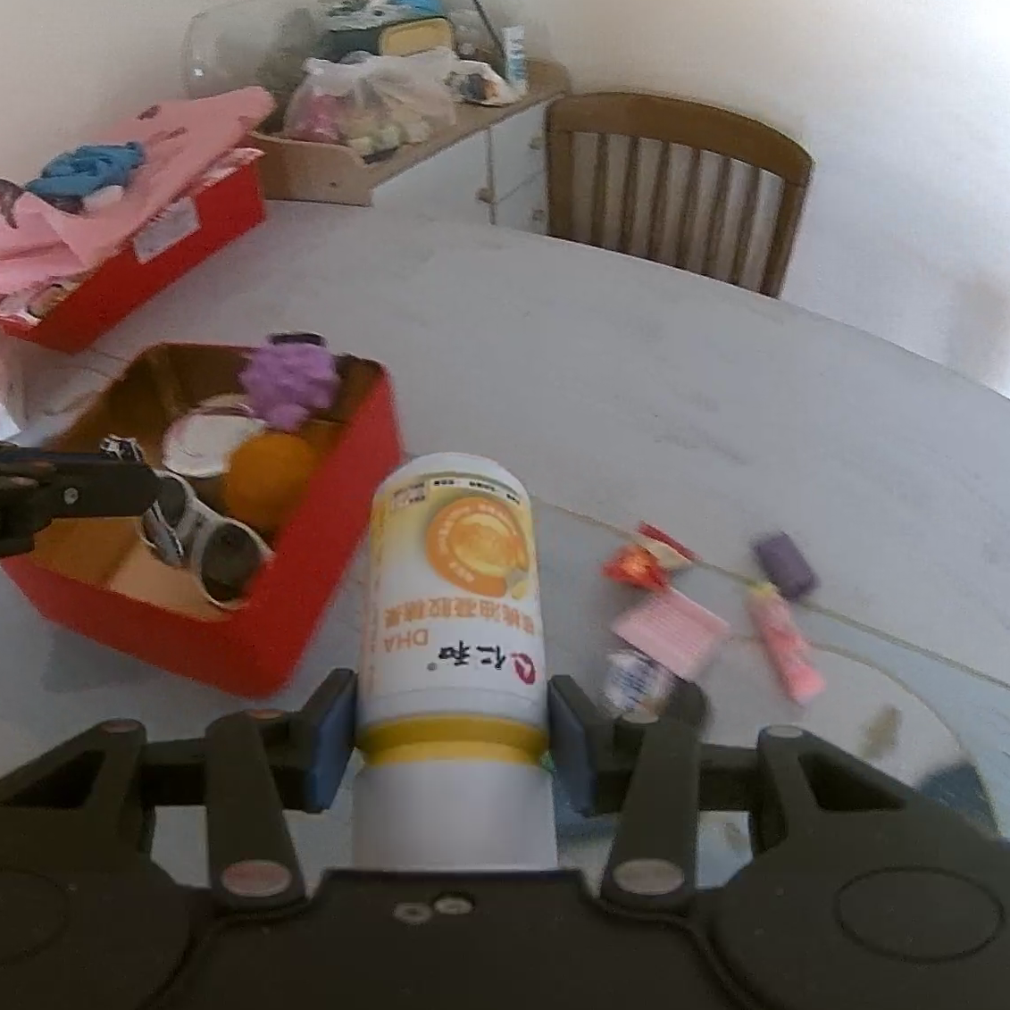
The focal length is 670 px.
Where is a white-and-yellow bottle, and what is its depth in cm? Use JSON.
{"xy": [452, 584], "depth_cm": 13.5}
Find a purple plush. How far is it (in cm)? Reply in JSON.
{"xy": [288, 383], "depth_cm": 33.1}
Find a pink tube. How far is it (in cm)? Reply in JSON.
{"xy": [787, 646], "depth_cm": 28.1}
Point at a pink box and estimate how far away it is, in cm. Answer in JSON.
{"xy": [671, 624], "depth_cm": 29.3}
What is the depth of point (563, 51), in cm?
94.0
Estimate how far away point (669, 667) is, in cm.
27.7
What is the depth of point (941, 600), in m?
0.299
